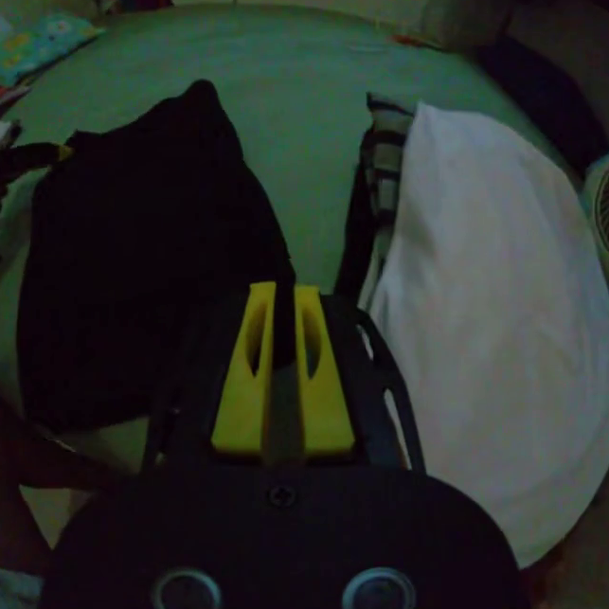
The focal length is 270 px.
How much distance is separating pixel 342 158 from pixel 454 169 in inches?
9.24

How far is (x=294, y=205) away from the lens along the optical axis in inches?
13.92

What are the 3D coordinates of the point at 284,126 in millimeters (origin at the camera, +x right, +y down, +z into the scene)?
(-33, -316, 409)

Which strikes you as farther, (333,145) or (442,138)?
(333,145)

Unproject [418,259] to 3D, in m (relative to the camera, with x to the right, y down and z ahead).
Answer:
(0.090, -0.035, 0.198)

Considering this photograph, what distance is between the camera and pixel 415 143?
8.52 inches

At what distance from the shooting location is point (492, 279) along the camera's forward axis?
188mm

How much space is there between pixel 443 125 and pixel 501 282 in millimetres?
174

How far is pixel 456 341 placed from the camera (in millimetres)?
182

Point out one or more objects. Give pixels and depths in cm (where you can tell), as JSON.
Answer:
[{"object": "shirt", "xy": [138, 260]}, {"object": "white pillow", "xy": [498, 327], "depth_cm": 18.3}, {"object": "patterned cushion", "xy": [29, 47]}]

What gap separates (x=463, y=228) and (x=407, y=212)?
5.0 centimetres

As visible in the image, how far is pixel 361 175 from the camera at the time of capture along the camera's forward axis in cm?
35.9

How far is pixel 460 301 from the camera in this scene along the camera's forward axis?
18.6cm

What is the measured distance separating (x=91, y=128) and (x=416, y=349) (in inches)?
27.49

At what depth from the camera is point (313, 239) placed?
340 millimetres

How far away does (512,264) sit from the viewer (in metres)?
0.19

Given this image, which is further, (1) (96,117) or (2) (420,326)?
(1) (96,117)
